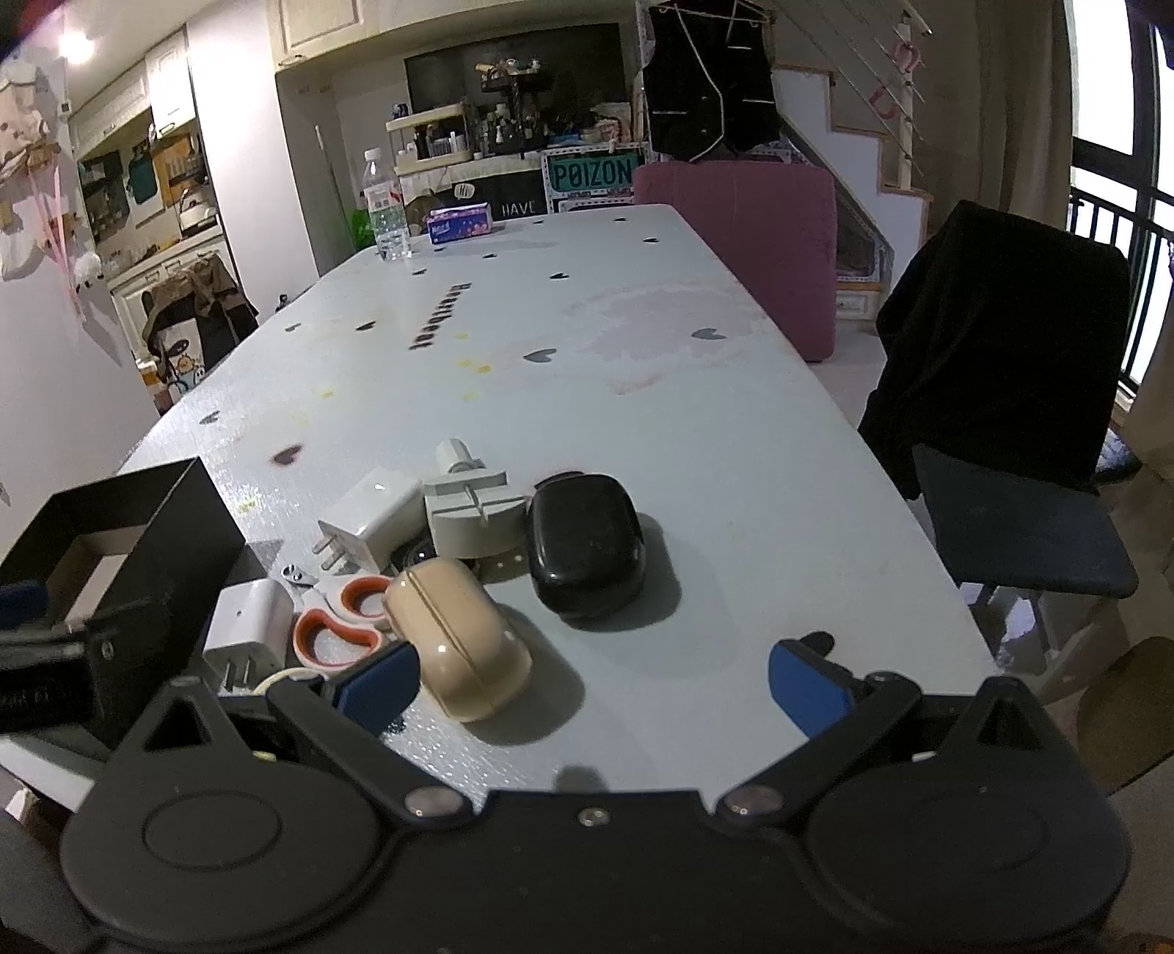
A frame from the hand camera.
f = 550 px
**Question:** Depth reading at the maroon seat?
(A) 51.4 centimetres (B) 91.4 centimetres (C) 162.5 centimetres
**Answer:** C

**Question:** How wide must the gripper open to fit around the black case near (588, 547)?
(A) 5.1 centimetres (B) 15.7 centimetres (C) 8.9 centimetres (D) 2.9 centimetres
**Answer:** A

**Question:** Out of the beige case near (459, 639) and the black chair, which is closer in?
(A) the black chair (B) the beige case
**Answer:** B

